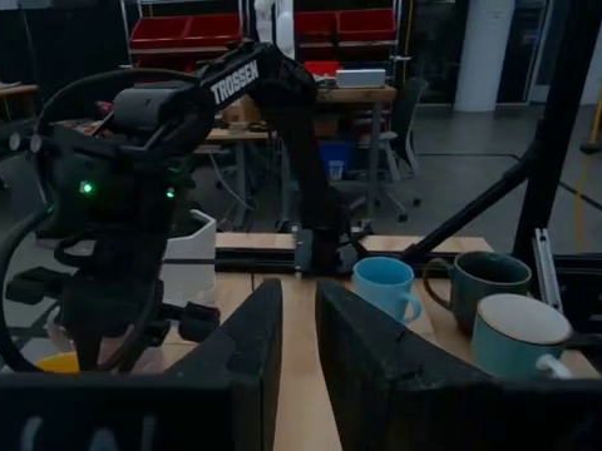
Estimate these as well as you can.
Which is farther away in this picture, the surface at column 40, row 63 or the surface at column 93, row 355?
The surface at column 40, row 63.
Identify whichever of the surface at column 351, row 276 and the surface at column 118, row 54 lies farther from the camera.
The surface at column 118, row 54.
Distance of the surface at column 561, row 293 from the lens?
~0.77 m.
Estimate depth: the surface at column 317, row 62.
~3.26 m.
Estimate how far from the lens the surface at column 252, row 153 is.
~3.44 m.
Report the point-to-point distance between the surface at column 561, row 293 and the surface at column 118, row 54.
~4.20 m.
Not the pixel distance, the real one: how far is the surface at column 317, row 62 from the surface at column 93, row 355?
~3.26 m.
